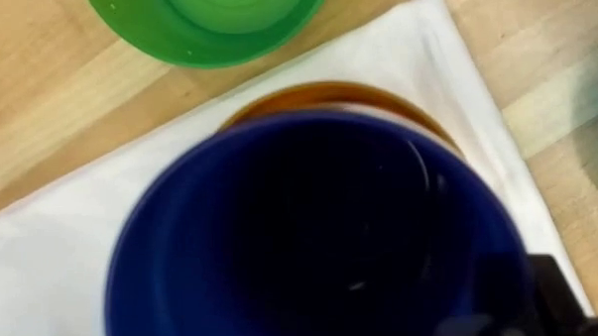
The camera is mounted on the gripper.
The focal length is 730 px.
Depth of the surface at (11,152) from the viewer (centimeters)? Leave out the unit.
40.0

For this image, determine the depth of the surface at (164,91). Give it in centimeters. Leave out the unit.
38.0

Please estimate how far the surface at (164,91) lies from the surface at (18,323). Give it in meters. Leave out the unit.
0.145

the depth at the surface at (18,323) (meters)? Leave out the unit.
0.397

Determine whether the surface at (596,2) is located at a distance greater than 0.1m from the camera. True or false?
true

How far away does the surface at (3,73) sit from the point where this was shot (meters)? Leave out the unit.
0.398

